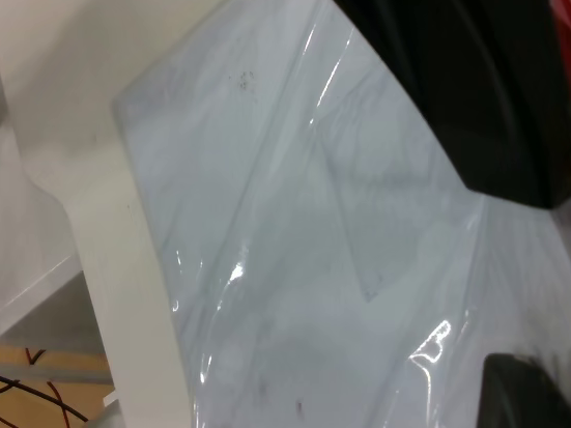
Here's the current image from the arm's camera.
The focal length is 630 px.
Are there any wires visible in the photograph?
Yes, thin wires are visible.
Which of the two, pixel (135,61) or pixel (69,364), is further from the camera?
My answer is pixel (69,364).
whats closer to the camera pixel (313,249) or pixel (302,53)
The nearer one is pixel (313,249).
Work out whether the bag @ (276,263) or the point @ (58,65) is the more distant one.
The point @ (58,65) is deeper.
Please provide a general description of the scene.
A sheet of clear, shiny plastic with creases and bright reflections covers a pale surface bordered by an off-white frame. Dark parts, probably belonging to the gripper, intrude at the upper right and lower right. Thin red and black wires are visible against a tan surface in the lower left corner.
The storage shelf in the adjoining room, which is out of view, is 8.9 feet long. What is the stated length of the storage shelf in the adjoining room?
8.9 feet
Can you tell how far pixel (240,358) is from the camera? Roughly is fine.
0.27 meters, roughly.
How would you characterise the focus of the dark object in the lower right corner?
Blurred and out of focus
